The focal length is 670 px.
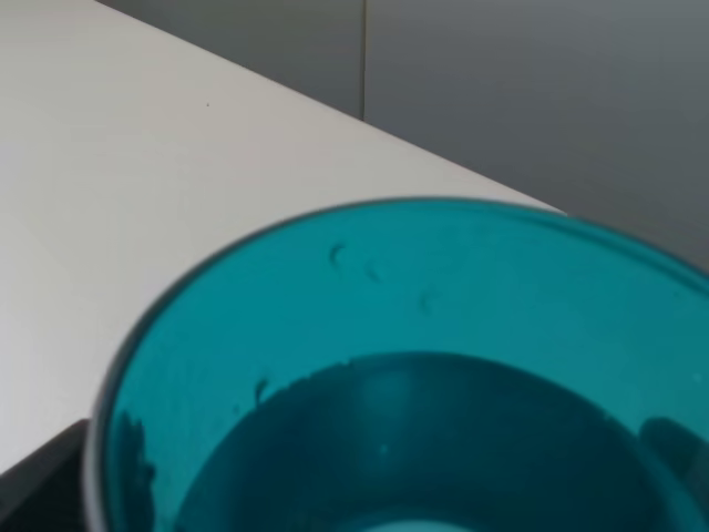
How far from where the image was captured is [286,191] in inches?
11.40

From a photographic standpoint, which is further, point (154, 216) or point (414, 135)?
point (414, 135)

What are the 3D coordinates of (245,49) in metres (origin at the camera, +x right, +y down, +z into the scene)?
(-0.088, -0.173, 0.538)

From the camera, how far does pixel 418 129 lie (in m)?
0.475

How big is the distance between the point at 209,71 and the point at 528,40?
185mm

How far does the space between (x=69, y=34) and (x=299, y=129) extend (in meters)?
0.194

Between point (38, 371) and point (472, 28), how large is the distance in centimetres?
31.9

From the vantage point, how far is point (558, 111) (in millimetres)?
407

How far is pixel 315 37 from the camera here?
1.608 feet

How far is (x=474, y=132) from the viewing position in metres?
0.449

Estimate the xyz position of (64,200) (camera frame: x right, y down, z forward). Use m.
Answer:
(-0.121, -0.028, 0.283)

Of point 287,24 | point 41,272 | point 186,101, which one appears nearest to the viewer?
point 41,272

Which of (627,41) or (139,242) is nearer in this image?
(139,242)

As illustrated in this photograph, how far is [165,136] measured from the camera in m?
0.326

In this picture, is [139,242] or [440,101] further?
[440,101]

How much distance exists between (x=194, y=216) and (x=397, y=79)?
238mm

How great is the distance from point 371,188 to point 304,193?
0.029 meters

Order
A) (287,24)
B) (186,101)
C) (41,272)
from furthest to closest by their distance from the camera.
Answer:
(287,24), (186,101), (41,272)

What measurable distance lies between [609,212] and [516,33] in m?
0.122

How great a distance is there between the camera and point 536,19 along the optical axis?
38.9cm

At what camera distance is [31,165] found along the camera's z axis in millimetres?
304

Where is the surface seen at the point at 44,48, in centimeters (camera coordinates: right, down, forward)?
(-18.8, -13.2, 41.0)

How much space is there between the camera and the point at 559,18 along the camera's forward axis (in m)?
0.382
